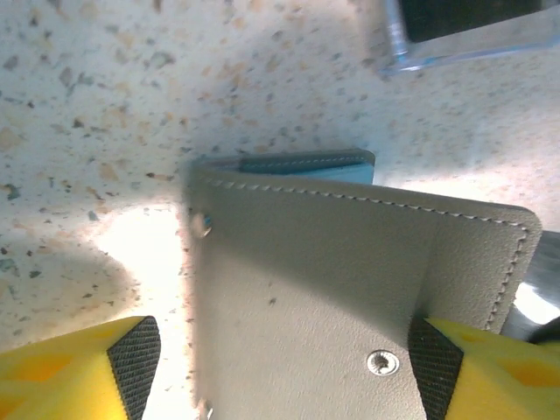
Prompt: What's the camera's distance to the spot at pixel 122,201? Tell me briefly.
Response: 8.8cm or so.

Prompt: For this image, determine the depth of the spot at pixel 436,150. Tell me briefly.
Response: Roughly 16.4cm from the viewpoint.

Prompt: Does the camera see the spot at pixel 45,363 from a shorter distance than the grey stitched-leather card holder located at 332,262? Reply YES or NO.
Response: YES

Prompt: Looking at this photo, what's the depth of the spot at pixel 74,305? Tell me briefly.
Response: 9.1cm.

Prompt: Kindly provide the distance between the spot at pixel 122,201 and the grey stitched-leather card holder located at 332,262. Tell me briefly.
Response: Straight line: 5.8cm.

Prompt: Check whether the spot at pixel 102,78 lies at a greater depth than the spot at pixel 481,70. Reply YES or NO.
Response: NO

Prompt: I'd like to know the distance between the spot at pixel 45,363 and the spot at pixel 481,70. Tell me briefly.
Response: Somewhere around 19.6cm.

